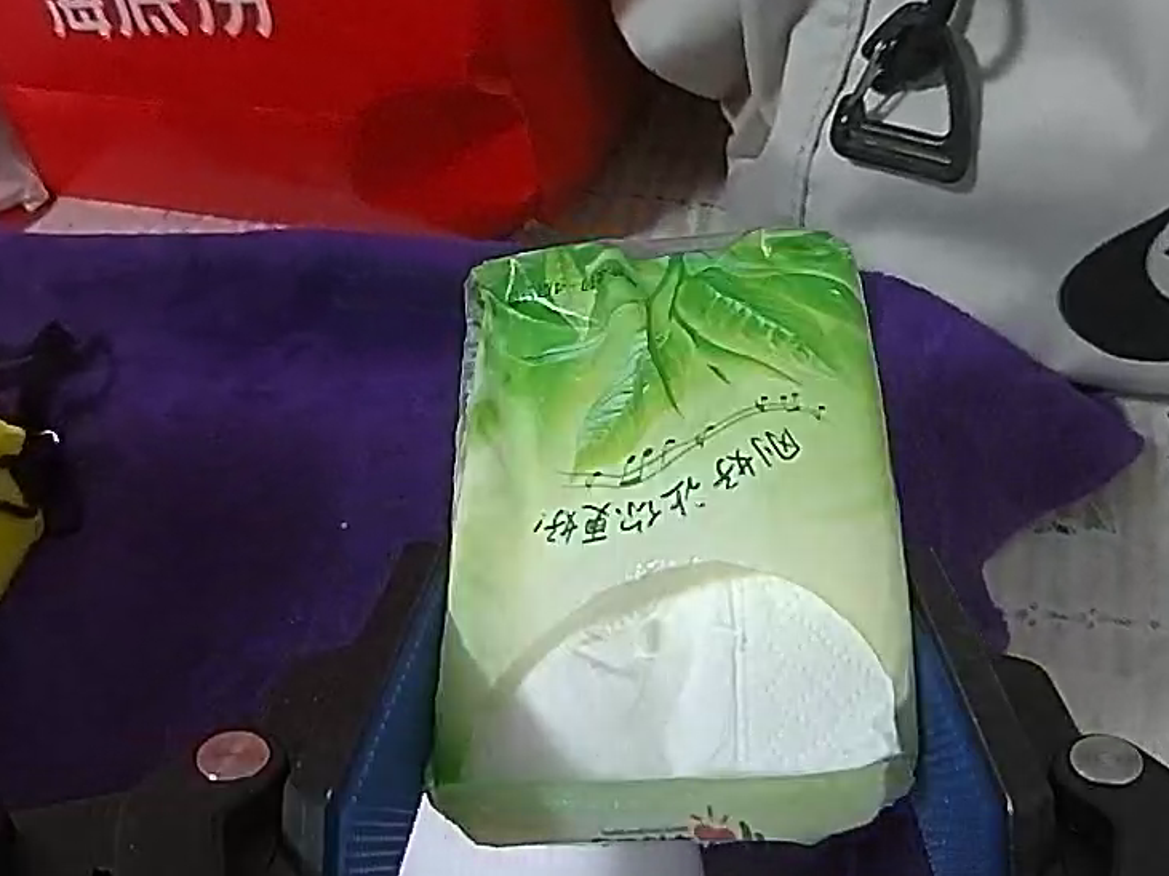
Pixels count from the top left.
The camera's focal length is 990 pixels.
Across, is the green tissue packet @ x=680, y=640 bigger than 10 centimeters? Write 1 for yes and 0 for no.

0

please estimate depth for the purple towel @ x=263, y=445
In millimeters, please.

The camera is 241 millimeters from the purple towel @ x=263, y=445.

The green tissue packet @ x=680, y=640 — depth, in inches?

Roughly 3.7 inches.

